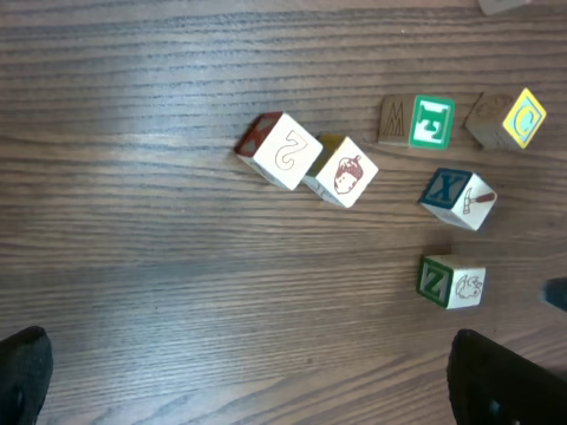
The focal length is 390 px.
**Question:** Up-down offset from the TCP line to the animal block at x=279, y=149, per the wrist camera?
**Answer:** 1.4 centimetres up.

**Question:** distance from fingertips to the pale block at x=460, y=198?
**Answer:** 21.2 centimetres.

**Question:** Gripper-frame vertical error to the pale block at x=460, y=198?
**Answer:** 2.9 centimetres down.

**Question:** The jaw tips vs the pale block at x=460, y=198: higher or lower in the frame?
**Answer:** Lower.

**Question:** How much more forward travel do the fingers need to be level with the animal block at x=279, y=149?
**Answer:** 12.3 centimetres.

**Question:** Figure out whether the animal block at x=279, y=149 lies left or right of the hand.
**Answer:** Right.

